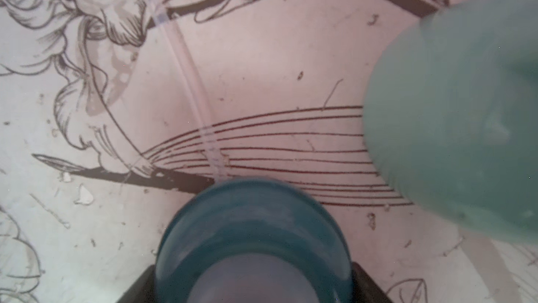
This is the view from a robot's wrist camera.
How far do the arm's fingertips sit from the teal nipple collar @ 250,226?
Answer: 3.6 centimetres
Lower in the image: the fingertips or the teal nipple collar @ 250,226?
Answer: the fingertips
